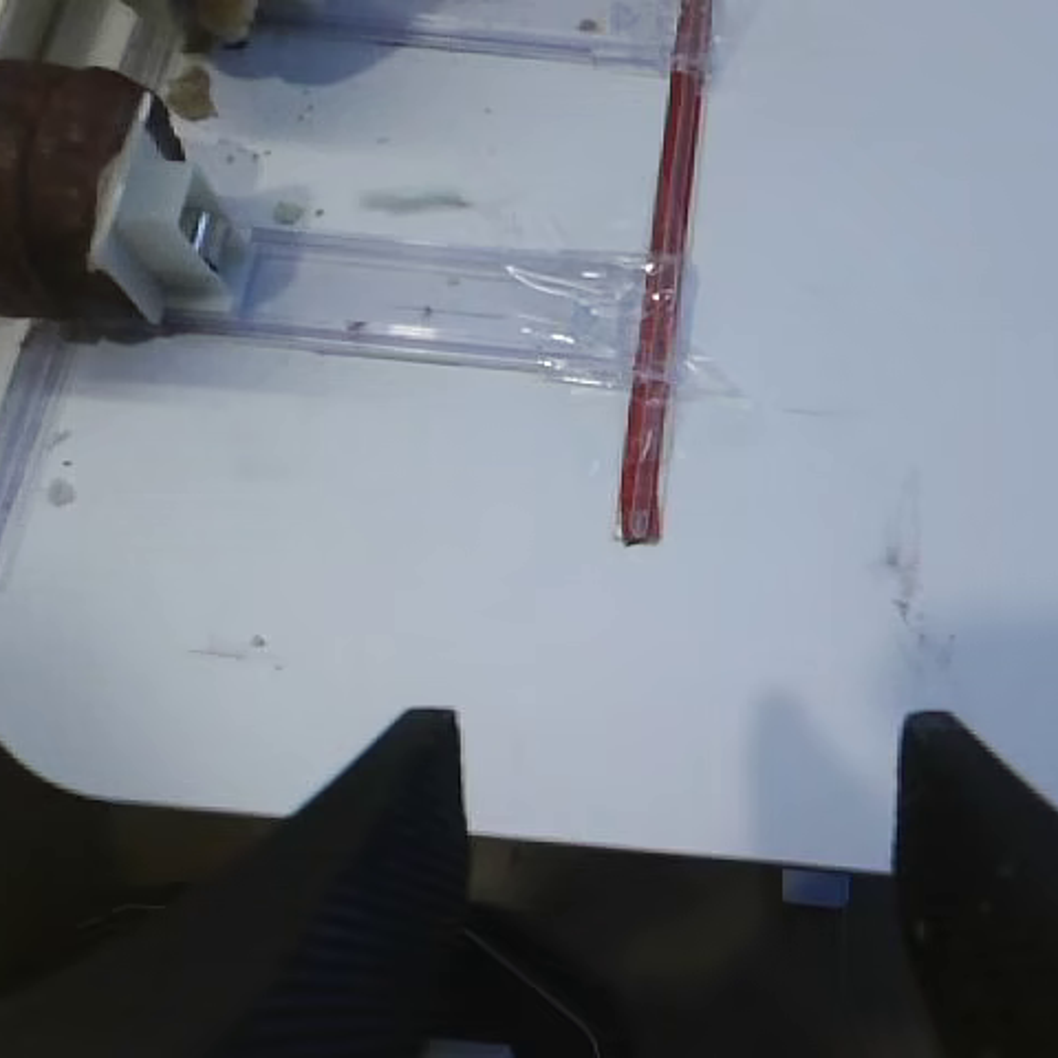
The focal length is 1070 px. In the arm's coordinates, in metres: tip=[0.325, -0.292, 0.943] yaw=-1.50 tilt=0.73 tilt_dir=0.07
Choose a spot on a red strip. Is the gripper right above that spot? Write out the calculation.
Red strip: pixel (640, 501)
Spot straight below the gripper: (673, 846)
Gap right in the image ≈ -0.010 m
Gap up in the image ≈ 0.088 m
Image right, in the arm's axes = (cos(yaw), sin(yaw)) = (cos(-1.50), sin(-1.50)) = (0.071, -0.997)
Image up, in the arm's axes = (-sin(yaw), cos(yaw)) = (0.997, 0.071)
Move = gap right × image right + gap up × image up = -0.010 × (0.071, -0.997) + 0.088 × (0.997, 0.071) = (0.087, 0.016) m
New position = tip + move = (0.325, -0.292) + (0.087, 0.016) = (0.412, -0.276) m
Distance to move = √(0.087² + 0.016²) = 0.088 m
Lined up (within 0.02 m)? 0.088 ≥ 0.02, so no
